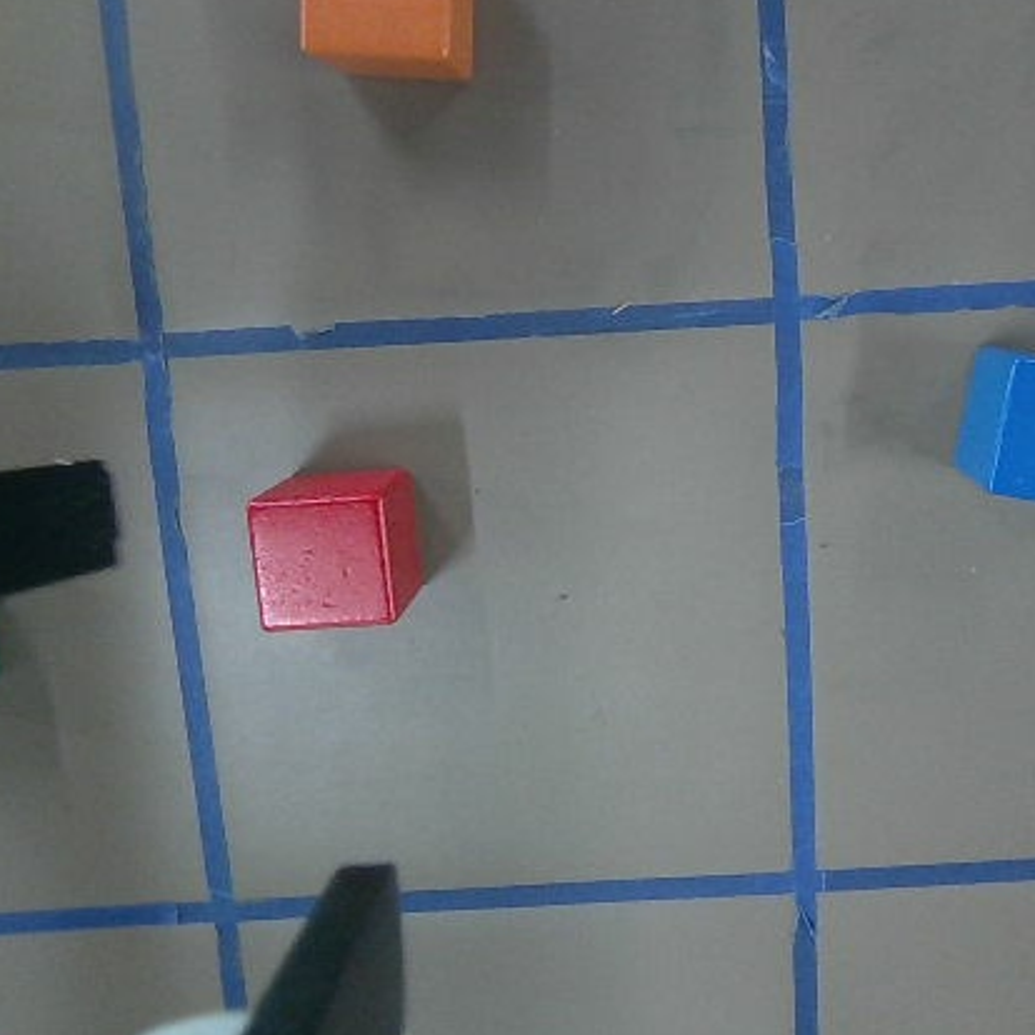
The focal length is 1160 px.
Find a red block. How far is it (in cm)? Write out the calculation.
Position in the image: (336, 546)
Opposite edges: (253, 556), (418, 545)
Apparent size = sqrt((418 - 253)**2 + (556 - 545)**2) = 165 px
Physical size ~ 6.0 cm
Depth = focal length * physical size / apparent size = 1160 * 6.0 / 165 = 42.2 cm
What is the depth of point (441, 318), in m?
0.443
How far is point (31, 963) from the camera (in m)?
0.490
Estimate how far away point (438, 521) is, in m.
0.457
